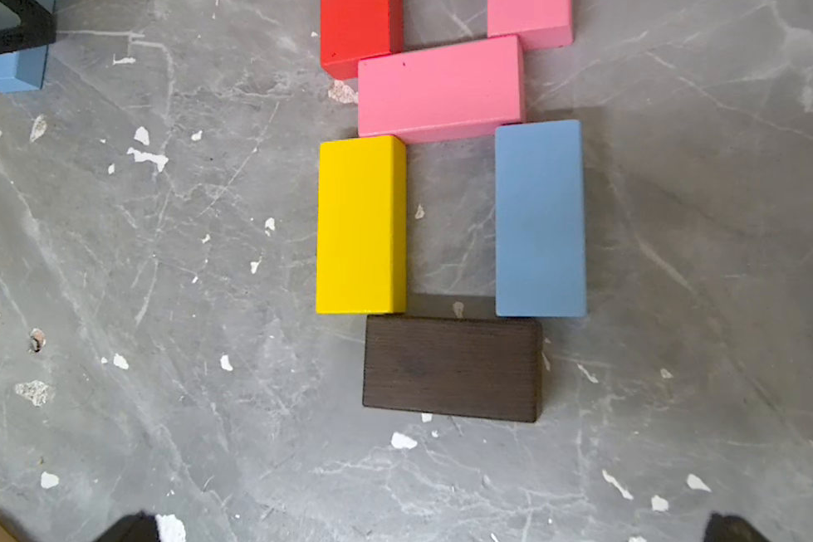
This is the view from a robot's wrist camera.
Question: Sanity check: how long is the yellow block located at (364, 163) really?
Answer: 5.9 centimeters

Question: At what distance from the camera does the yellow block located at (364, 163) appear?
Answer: 20.3 centimeters

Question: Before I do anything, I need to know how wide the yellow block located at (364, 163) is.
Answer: 3.2 centimeters

